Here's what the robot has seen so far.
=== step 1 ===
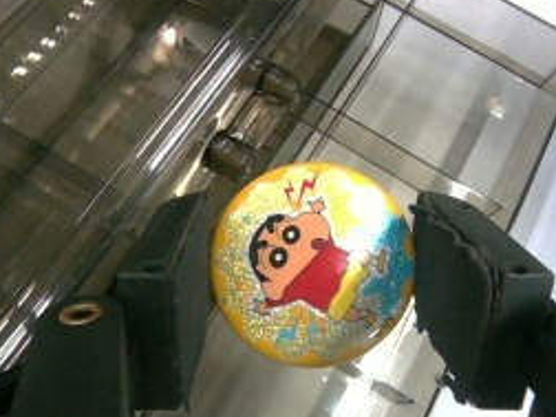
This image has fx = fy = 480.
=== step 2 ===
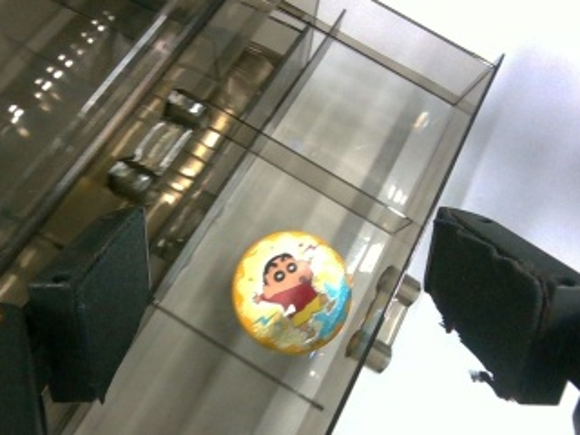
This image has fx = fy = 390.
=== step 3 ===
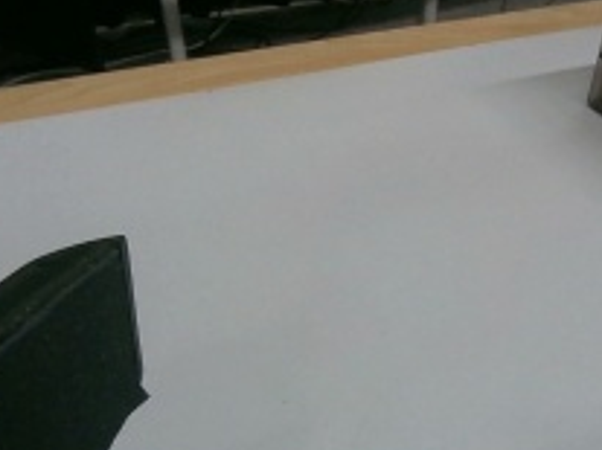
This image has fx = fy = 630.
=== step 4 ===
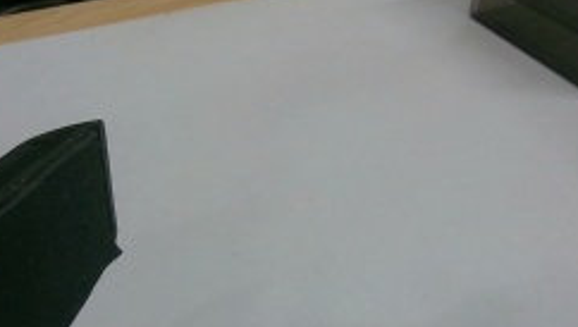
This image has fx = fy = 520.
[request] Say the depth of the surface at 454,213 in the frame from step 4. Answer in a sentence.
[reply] The estimated depth of the surface at 454,213 in the frame from step 4 from the camera is 10.0 in.
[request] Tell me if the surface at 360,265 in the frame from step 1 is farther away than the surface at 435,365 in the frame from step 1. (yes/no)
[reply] no
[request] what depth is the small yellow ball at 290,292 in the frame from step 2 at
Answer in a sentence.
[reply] Relative to the camera, the small yellow ball at 290,292 in the frame from step 2 sits at a depth of 5.5 in.
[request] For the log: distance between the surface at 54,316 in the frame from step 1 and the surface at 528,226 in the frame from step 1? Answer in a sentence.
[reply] distance from the surface at 54,316 in the frame from step 1 to the surface at 528,226 in the frame from step 1 is roughly 8.0 in
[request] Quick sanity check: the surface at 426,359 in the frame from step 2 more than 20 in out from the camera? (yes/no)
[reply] no
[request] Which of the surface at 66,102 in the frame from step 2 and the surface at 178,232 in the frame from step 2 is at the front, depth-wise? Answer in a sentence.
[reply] Between the surface at 178,232 in the frame from step 2 and the surface at 66,102 in the frame from step 2, the nearer to the camera turns out to be the surface at 178,232 in the frame from step 2.
